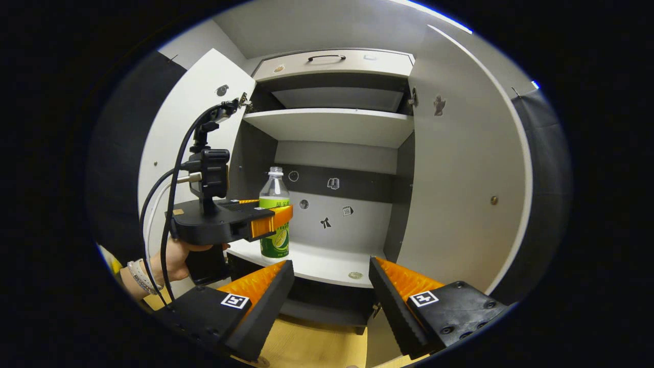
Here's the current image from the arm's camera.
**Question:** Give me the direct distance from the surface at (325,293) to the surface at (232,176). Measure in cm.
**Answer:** Estimated: 56.3 centimeters.

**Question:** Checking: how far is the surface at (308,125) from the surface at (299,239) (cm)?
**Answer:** They're about 45.6 centimeters apart.

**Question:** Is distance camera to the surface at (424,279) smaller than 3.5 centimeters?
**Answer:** no

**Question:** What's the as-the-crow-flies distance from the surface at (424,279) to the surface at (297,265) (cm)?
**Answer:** Looks like 36.6 centimeters.

